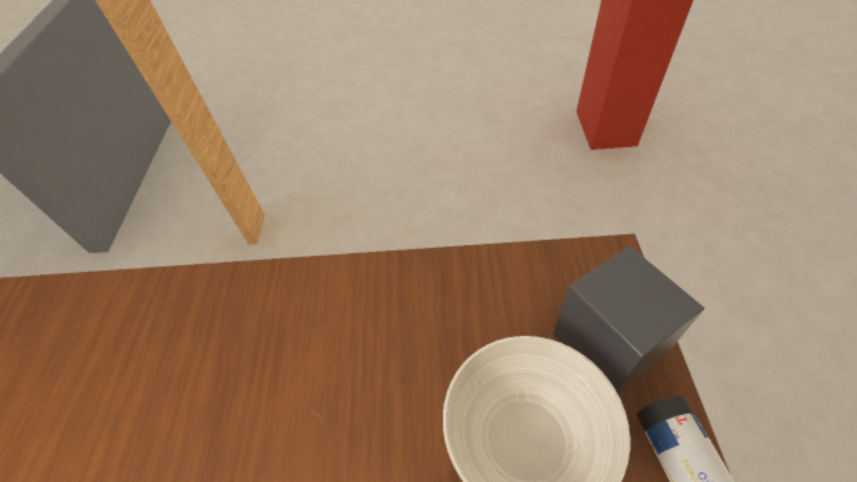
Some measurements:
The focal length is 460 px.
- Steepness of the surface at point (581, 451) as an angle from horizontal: 49°
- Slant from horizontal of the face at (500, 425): 1°
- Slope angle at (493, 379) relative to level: 54°
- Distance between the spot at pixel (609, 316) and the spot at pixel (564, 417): 103 mm
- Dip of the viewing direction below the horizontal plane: 52°
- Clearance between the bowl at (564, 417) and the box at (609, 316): 20 mm
